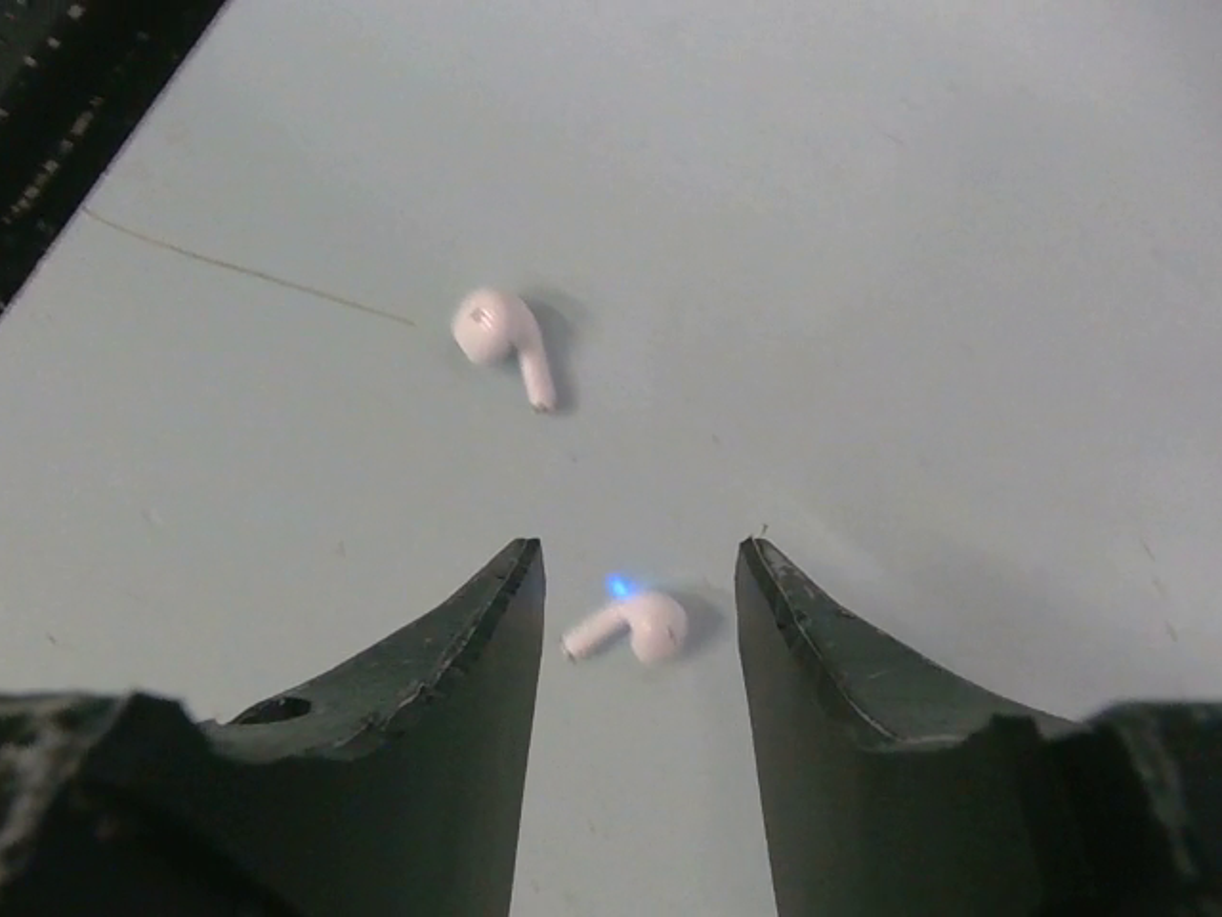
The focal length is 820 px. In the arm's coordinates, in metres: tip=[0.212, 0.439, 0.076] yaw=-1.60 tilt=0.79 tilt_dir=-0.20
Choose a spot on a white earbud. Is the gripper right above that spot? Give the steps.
White earbud: pixel (491, 325)
Spot straight below the gripper: (600, 502)
Error right in the picture ~ -0.026 m
Error up in the picture ~ 0.044 m
Picture right, in the arm's axes = (cos(yaw), sin(yaw)) = (cos(-1.60), sin(-1.60)) = (-0.029, -1.000)
Picture up, in the arm's axes = (-sin(yaw), cos(yaw)) = (1.000, -0.029)
Move = error right * picture right + error up * picture up = -0.026 * (-0.029, -1.000) + 0.044 * (1.000, -0.029) = (0.045, 0.025) m
Goal = tip + move = (0.212, 0.439) + (0.045, 0.025) = (0.257, 0.464) m
Distance to move = sqrt(0.045**2 + 0.025**2) = 0.051 m
Lined up (within 0.02 m)? 0.051 >= 0.02, so no
